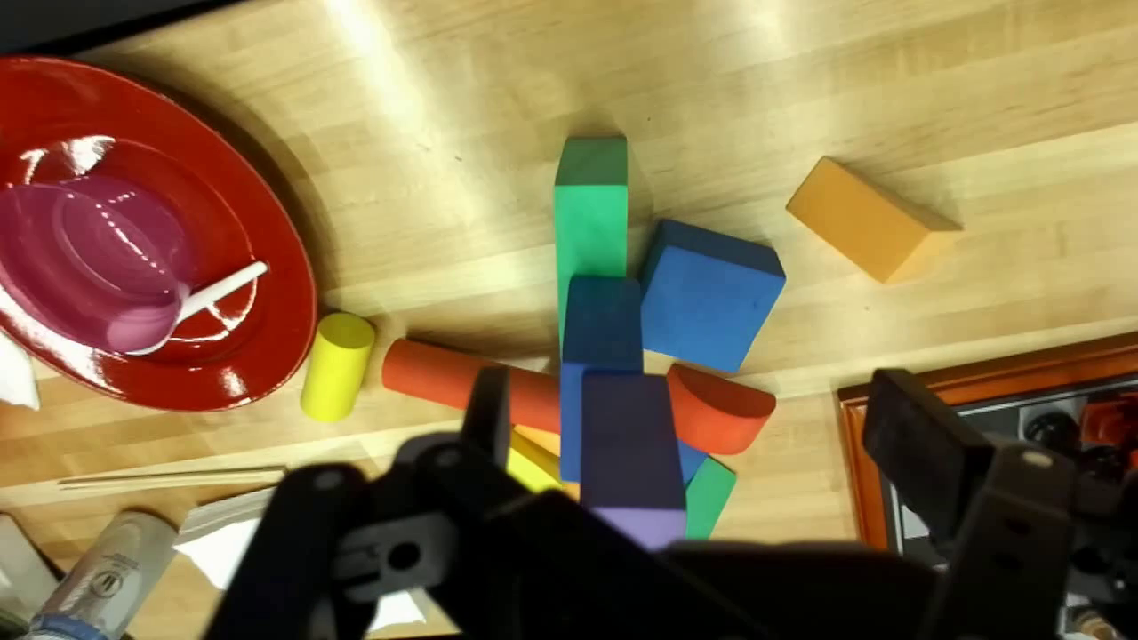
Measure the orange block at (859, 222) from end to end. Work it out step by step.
Real span ~ 8.2 cm
Edges: (797, 190), (931, 259)
Span in the image = sqrt((931 - 797)**2 + (259 - 190)**2) = 151 px
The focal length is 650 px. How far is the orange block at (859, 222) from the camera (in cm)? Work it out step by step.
Depth = focal length * real span / span in the image = 650 * 8.2 / 151 = 35.3 cm
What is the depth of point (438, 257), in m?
0.431
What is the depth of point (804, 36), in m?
0.342
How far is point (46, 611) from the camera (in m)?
0.519
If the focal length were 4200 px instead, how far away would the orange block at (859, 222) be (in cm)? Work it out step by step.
Depth = focal length * real span / span in the image = 4200 * 8.2 / 151 = 228.1 cm
